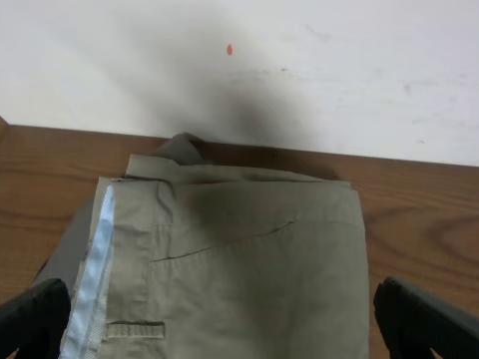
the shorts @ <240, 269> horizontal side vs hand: Right
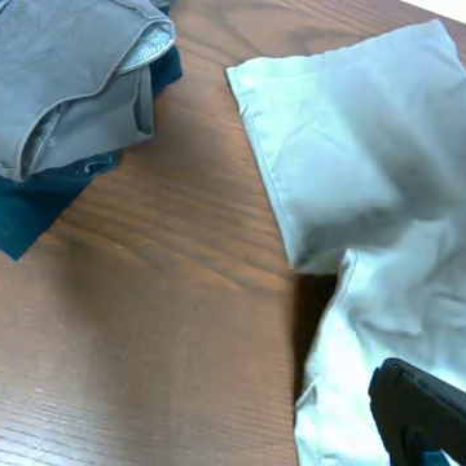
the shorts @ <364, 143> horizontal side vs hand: Right
